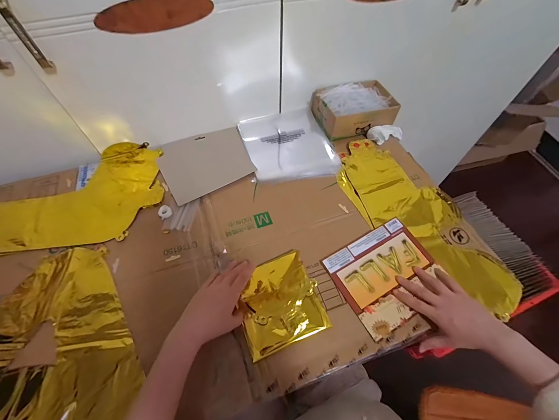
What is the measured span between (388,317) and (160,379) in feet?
1.195

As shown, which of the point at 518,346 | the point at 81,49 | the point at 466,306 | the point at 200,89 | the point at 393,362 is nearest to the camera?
the point at 518,346

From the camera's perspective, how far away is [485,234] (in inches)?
35.28

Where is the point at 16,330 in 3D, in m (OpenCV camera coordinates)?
(-0.431, 0.197, 0.429)

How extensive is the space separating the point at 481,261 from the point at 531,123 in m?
1.257

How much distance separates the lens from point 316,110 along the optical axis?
27.92 inches

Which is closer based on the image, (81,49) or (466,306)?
(466,306)

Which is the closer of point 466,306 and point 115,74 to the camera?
point 466,306

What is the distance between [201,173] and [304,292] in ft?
1.266

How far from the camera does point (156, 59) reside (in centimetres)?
58.0

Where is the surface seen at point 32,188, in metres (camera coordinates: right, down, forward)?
(-0.555, -0.048, 0.588)

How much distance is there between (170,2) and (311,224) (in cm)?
47.0

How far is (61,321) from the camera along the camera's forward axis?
440mm

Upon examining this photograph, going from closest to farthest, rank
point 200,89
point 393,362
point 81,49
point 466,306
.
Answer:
point 466,306, point 81,49, point 200,89, point 393,362

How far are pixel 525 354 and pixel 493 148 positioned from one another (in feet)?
4.783

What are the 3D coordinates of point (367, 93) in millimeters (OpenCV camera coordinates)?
(228, -301, 674)

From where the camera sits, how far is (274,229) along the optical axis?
54.4 cm

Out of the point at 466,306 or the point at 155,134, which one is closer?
the point at 466,306

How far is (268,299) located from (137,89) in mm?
546

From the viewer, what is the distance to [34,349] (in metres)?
0.417

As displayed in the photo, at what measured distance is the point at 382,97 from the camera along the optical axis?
0.684m

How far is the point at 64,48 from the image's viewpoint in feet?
1.635

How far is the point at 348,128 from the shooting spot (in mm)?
658
